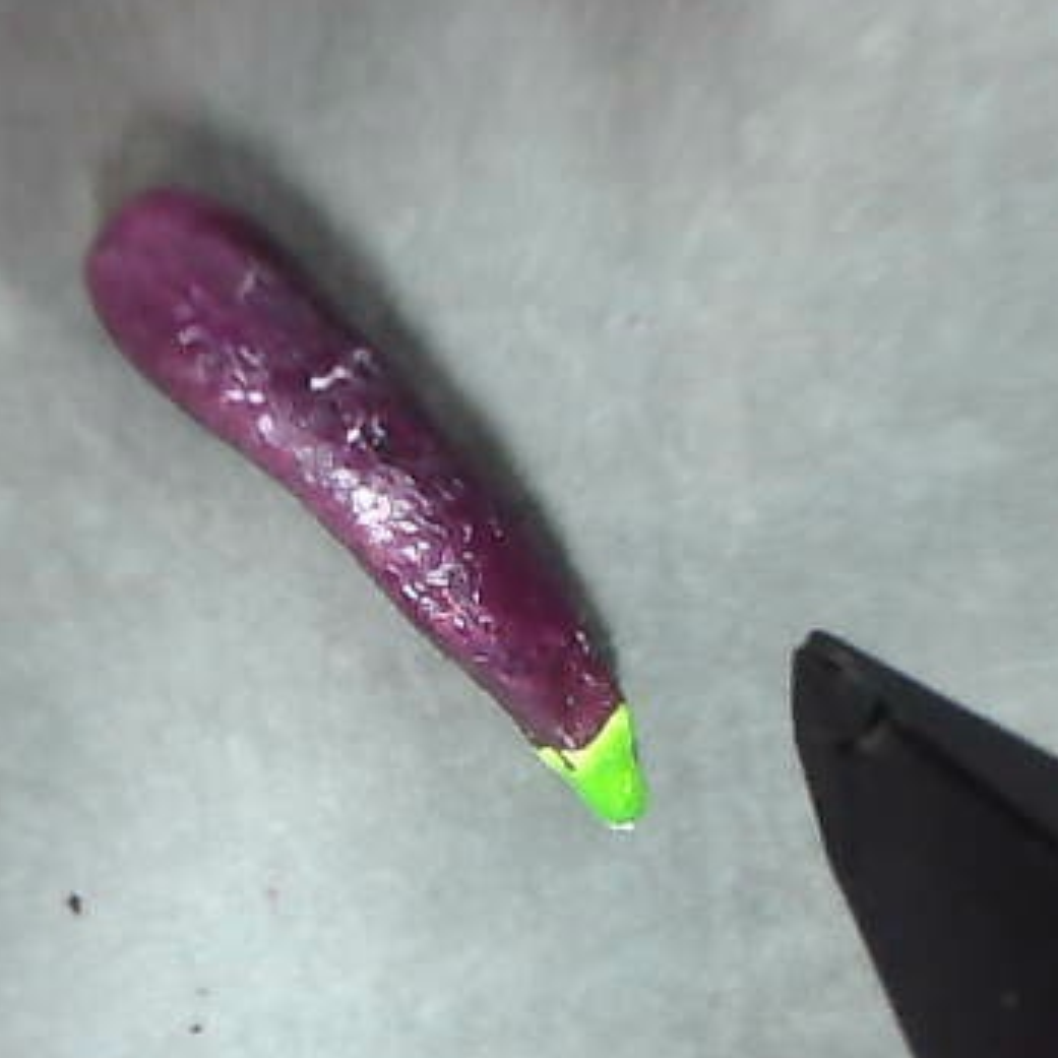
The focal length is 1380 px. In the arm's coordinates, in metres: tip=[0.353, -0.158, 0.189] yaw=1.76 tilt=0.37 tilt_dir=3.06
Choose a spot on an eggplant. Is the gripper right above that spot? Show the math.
Eggplant: at (352, 477)
Going straight down, the gripper lands at: (308, 523)
Offset right in the image ≈ 0.007 m
Offset up in the image ≈ 0.012 m
Image right, in the arm's axes = (cos(yaw), sin(yaw)) = (cos(1.76), sin(1.76)) = (-0.188, 0.982)
Image up, in the arm's axes = (-sin(yaw), cos(yaw)) = (-0.982, -0.188)
Move = offset right × image right + offset up × image up = 0.007 × (-0.188, 0.982) + 0.012 × (-0.982, -0.188) = (-0.013, 0.005) m
Goal = tip + move = (0.353, -0.158) + (-0.013, 0.005) = (0.340, -0.153) m
Length of the move = √((-0.013)² + 0.005²) = 0.014 m
Lined up (within 0.02 m)? 0.014 < 0.02, so yes
